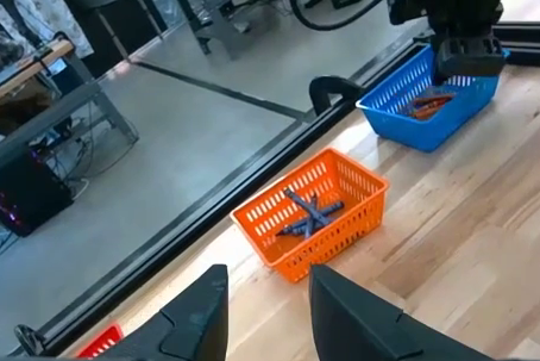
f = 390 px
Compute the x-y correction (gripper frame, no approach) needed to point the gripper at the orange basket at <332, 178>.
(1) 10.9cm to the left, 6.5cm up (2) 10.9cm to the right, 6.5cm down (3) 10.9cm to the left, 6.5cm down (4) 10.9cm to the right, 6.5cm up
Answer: 2
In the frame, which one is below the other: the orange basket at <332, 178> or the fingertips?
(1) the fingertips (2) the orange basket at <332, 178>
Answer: 1
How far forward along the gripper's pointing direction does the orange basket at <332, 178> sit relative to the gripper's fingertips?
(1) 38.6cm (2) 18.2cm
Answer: 1
